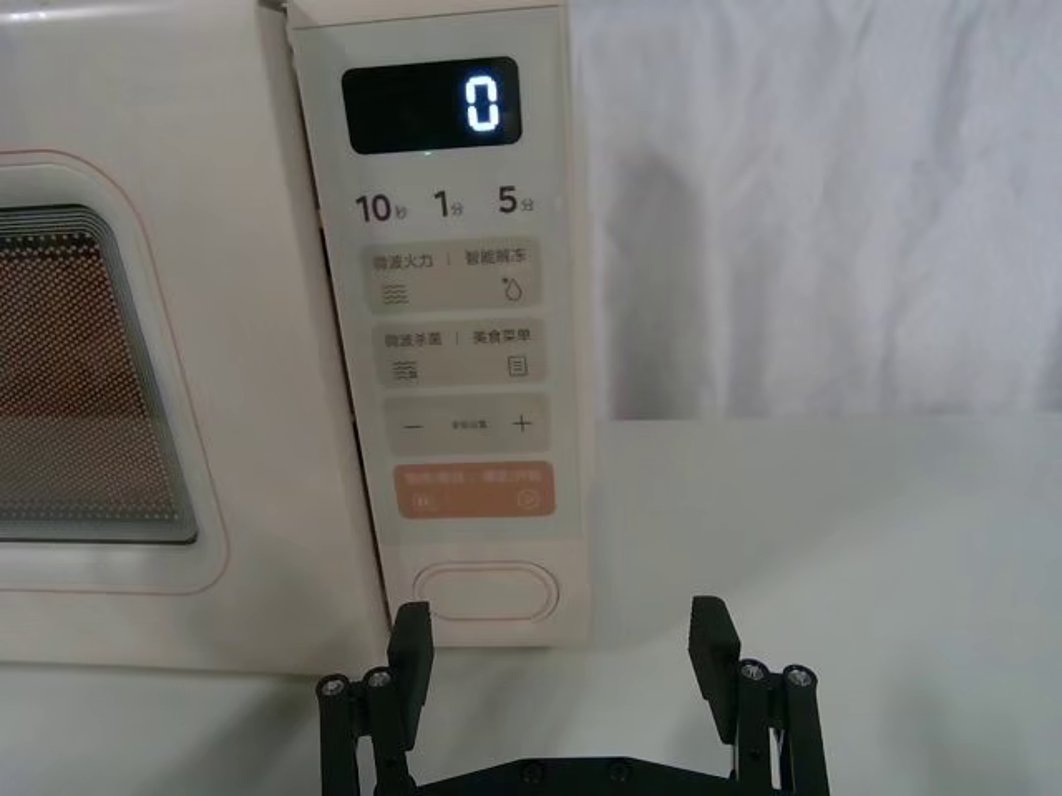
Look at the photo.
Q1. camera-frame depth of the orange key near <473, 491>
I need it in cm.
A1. Roughly 24.2 cm

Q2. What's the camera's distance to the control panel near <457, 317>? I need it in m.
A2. Roughly 0.217 m

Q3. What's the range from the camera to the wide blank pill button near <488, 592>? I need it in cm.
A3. Roughly 26.0 cm

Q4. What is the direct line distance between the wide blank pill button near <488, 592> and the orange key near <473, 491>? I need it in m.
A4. Roughly 0.047 m

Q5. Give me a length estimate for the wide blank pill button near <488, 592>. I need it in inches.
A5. Roughly 2.3 in

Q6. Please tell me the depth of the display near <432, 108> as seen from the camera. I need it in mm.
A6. Roughly 193 mm

